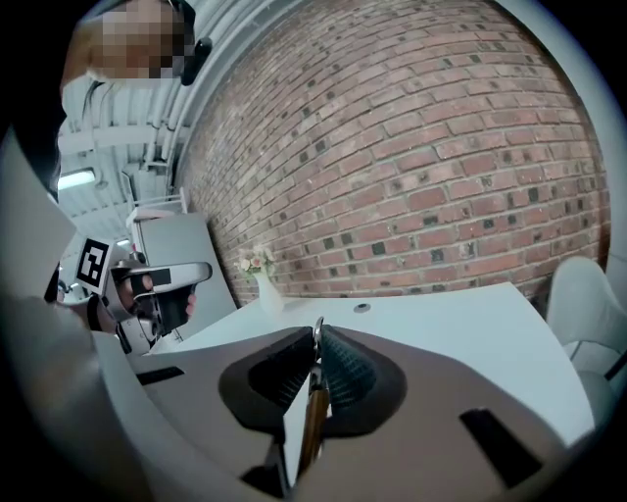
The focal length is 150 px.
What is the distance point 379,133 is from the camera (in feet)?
1.238

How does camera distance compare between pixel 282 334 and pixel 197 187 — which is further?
pixel 197 187

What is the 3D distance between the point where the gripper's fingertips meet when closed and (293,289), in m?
0.699

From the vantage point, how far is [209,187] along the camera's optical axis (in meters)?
1.041

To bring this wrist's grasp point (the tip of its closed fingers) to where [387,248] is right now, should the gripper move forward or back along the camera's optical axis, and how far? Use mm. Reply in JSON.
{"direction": "forward", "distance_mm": 363}

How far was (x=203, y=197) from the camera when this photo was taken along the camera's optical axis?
45.06 inches

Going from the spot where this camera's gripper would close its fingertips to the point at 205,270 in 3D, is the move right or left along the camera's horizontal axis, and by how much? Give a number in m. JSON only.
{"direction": "left", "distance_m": 0.148}

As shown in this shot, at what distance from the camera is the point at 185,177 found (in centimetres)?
138.9

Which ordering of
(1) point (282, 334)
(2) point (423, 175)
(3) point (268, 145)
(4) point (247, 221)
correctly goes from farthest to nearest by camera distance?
(4) point (247, 221) > (3) point (268, 145) > (2) point (423, 175) > (1) point (282, 334)

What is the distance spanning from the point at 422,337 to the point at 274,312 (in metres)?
0.568

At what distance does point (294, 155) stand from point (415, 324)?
0.729 m

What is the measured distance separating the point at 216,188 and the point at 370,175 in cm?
112.1

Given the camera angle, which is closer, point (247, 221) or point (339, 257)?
point (339, 257)

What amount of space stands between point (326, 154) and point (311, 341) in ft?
1.883

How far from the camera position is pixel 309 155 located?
522 mm

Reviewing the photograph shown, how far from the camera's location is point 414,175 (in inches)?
14.40

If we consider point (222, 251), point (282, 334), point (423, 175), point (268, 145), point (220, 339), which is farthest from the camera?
point (222, 251)

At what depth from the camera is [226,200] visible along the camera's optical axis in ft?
3.020

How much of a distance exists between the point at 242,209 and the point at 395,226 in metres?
0.828

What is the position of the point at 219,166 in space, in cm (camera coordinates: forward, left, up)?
(88.0, 69.5, 61.9)

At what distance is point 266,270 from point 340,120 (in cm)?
64.1

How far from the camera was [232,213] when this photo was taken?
2.992 ft

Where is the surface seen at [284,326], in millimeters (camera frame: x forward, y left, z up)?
(526, 119, -288)

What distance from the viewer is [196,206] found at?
1.299 metres

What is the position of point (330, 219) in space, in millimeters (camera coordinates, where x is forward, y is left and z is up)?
(553, -56, 123)

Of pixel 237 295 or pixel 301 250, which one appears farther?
pixel 237 295

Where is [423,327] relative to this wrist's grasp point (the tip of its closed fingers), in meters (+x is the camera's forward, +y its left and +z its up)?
(0.194, -0.278, -0.139)
